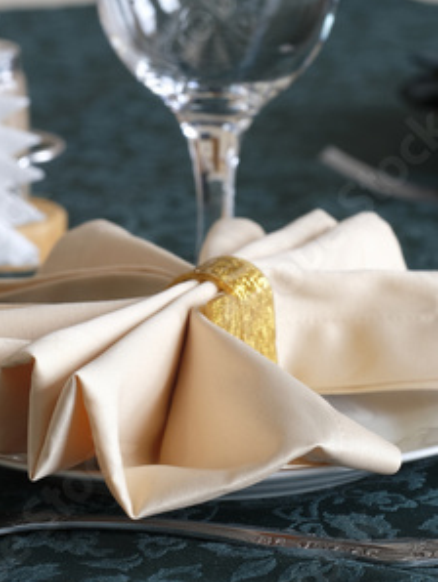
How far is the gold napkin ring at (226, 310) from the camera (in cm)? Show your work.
Edge pixels: (187, 272), (276, 361)
Real size ≈ 3.3 cm
Apparent size = √((276 − 187)² + (361 − 272)²) = 126 px
Focal length ≈ 2540 px
Distance from the camera = focal length × real size / apparent size = 2540 × 3.3 / 126 = 66.5 cm
